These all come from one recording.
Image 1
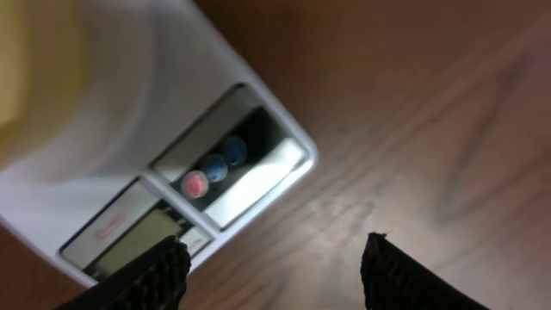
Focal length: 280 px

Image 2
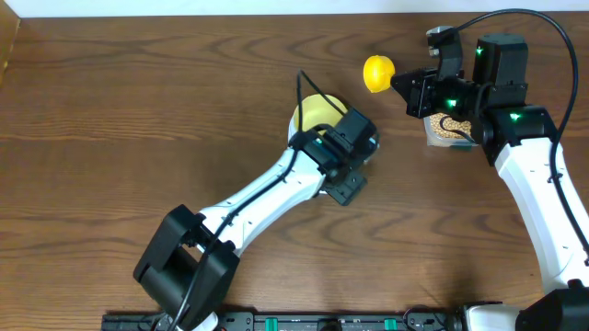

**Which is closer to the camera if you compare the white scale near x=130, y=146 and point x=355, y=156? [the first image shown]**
The white scale near x=130, y=146

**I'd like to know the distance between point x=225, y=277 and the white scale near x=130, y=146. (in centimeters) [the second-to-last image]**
Around 10.3 centimetres

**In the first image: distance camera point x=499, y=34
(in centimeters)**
Around 16.1 centimetres

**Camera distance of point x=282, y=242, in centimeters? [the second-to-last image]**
Around 18.1 centimetres

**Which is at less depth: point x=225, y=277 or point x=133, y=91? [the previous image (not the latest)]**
Point x=133, y=91

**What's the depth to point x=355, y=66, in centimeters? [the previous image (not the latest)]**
Around 16.1 centimetres

